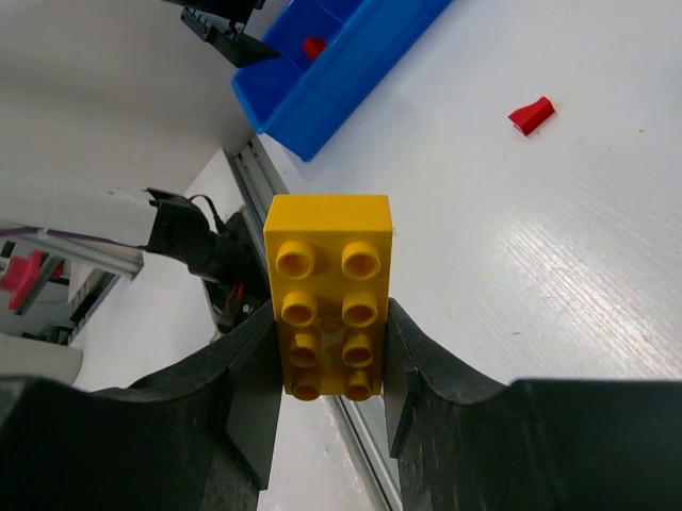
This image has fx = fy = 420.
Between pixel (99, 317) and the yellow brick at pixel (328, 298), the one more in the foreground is the yellow brick at pixel (328, 298).
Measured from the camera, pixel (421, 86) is 49cm away.
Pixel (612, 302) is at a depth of 28cm.
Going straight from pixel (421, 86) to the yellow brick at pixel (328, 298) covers 44cm.
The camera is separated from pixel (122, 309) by 81cm.
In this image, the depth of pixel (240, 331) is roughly 11cm.
